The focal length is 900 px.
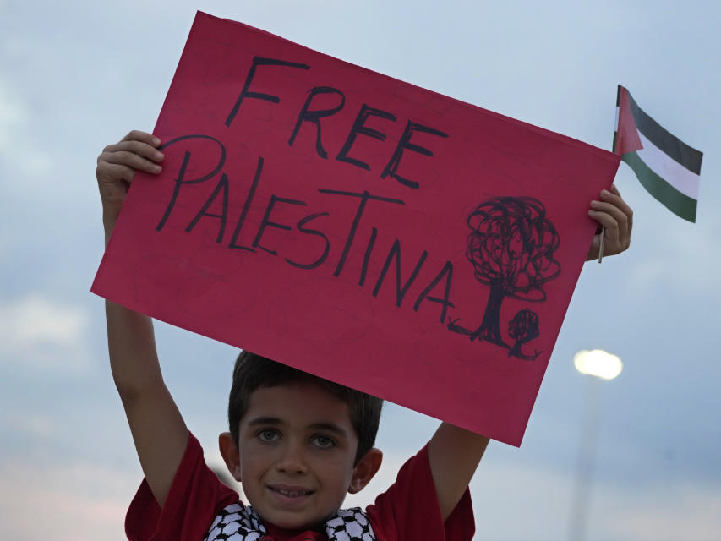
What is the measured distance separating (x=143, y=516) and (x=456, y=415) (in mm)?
972

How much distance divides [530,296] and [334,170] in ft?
1.96

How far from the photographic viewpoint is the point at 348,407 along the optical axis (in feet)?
8.05

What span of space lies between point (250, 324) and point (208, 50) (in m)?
0.75

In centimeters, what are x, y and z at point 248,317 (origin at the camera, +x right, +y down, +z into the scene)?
(-27, 12, 221)

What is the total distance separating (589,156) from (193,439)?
1.33 m

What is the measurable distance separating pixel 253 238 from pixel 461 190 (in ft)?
1.82

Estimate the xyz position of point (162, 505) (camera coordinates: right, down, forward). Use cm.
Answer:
(-54, 64, 246)

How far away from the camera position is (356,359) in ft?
7.22

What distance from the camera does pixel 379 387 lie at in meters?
2.19

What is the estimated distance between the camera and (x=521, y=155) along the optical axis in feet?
7.82

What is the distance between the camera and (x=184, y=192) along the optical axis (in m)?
2.28

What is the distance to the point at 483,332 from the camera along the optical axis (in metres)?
2.26

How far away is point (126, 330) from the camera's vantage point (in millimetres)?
2449

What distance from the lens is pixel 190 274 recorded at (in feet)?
7.34

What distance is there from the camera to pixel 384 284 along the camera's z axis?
226cm

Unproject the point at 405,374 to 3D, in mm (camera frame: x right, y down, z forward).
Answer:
(111, 255, 2216)

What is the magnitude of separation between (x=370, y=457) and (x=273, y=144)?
36.5 inches
